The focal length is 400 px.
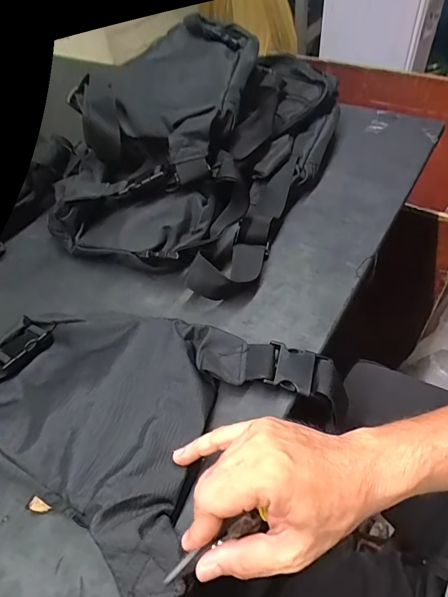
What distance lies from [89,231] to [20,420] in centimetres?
25.7

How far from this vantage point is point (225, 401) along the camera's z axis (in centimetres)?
38.5

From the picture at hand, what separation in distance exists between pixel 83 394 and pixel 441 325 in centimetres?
94.3

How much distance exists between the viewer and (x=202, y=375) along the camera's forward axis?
382mm

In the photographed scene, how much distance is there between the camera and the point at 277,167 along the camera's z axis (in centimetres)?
53.5

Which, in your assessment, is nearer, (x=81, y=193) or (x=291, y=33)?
(x=81, y=193)

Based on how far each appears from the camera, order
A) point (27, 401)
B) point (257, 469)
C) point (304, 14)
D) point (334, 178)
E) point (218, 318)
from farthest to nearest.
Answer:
point (304, 14) → point (334, 178) → point (218, 318) → point (27, 401) → point (257, 469)

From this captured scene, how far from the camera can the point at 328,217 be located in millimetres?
530

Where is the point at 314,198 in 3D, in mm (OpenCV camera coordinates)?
(128, -142, 565)

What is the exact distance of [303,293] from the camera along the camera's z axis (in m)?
0.462

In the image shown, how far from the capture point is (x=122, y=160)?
55.0cm

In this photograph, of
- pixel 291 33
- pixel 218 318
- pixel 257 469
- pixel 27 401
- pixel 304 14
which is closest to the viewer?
pixel 257 469

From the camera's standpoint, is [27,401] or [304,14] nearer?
[27,401]

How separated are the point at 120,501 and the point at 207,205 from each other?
337 mm

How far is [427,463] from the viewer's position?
11.22 inches

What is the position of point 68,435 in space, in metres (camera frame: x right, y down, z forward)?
(-0.134, 0.118, 0.344)

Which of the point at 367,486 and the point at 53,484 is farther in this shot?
the point at 53,484

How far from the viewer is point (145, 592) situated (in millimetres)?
274

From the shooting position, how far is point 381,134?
64.2 centimetres

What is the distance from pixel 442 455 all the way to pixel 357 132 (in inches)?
20.56

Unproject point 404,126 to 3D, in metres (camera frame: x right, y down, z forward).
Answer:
(0.291, -0.277, 0.645)

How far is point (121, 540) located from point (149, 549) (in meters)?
0.021

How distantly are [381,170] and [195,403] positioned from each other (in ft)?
1.472
